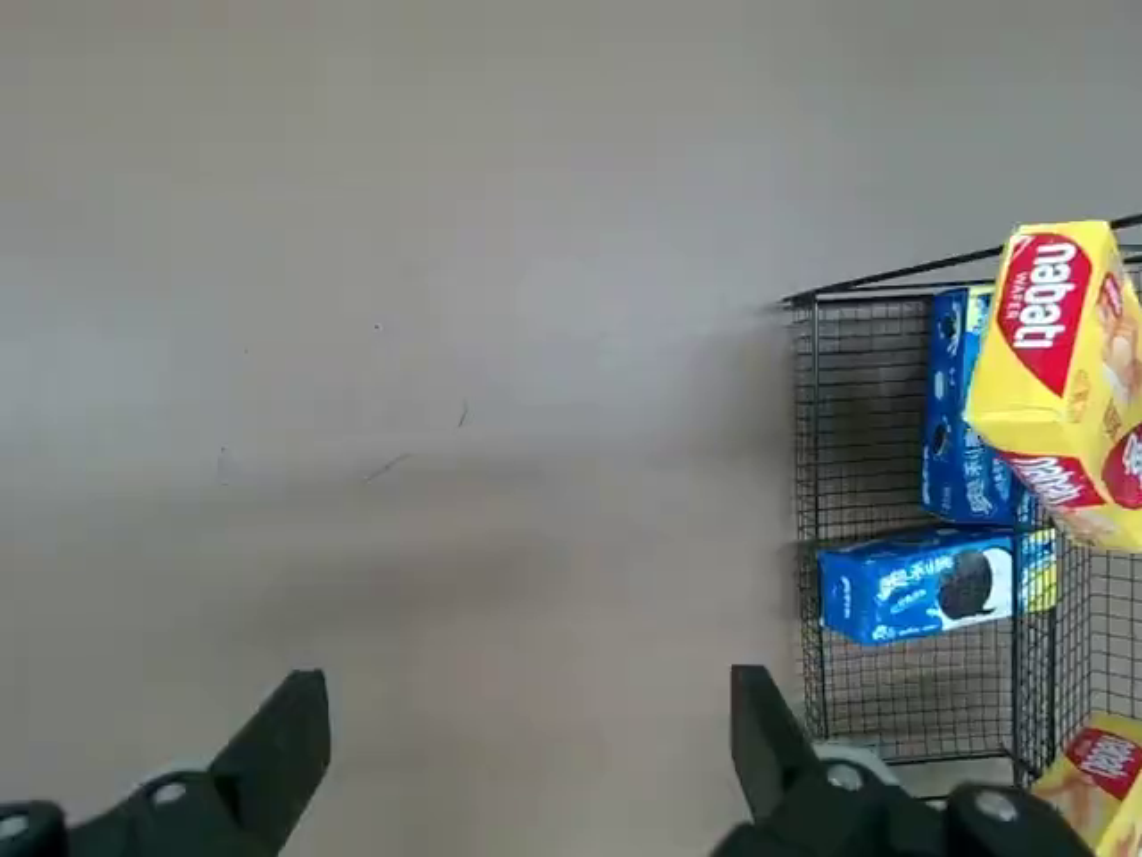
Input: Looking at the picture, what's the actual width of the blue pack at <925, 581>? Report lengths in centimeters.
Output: approx. 7.3 cm
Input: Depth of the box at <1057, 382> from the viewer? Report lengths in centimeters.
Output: approx. 26.8 cm
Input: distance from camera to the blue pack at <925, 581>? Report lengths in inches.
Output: approx. 18.7 in
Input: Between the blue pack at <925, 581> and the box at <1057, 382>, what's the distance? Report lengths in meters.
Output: approx. 0.245 m
